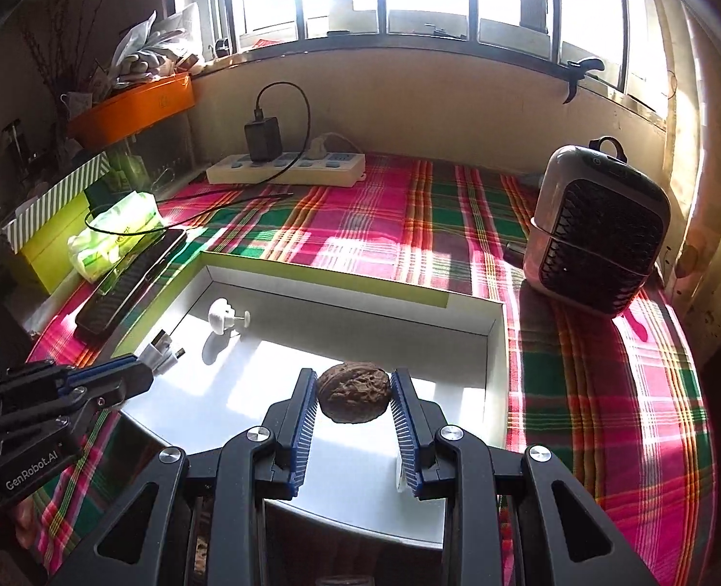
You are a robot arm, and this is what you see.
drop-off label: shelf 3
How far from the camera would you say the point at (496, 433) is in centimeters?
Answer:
12.5 cm.
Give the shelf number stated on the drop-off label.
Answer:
The drop-off label says shelf 3.
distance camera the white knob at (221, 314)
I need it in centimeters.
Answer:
19.6 cm.
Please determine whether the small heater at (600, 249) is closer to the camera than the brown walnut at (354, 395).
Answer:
No.
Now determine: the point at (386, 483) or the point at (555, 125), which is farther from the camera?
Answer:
The point at (555, 125).
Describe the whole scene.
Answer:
A black two-jawed gripper holds a brown, wrinkled, nut-like object above a shallow white box in a sunlit room. Around the box are a power strip with a black adapter plugged in, a dark boxy appliance with a grille, and some clutter on the left. A window with bars lets in bright light from behind.
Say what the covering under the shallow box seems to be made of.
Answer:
It seems to be made of woven fabric.
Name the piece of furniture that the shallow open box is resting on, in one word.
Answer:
Table
